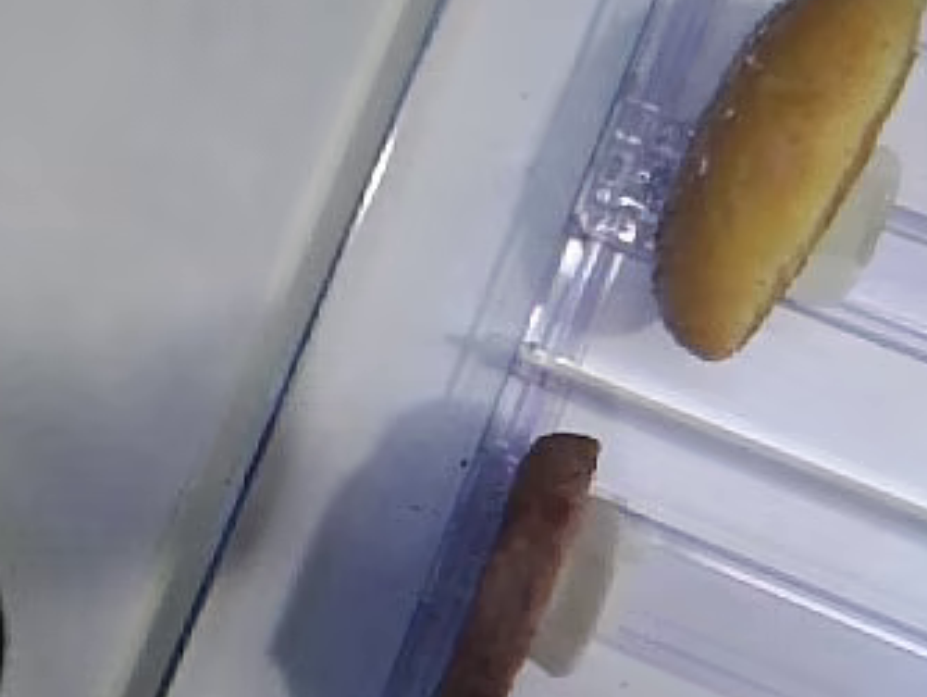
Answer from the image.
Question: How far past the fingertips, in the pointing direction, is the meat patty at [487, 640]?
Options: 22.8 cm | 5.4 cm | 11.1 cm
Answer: 11.1 cm

